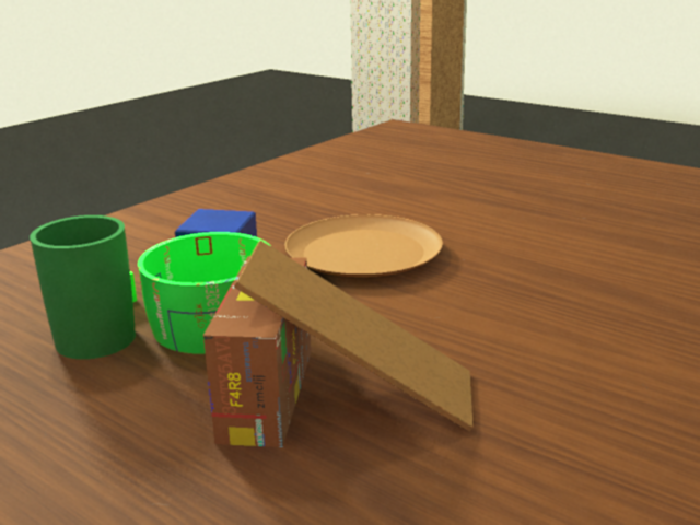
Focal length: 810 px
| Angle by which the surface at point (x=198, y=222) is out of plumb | 90 degrees |
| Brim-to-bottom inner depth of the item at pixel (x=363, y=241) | 1.0 cm |
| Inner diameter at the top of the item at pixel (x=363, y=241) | 14.5 cm |
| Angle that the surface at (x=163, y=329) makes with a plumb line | 7 degrees |
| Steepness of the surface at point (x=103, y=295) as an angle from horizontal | 88 degrees |
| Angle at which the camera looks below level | 23 degrees |
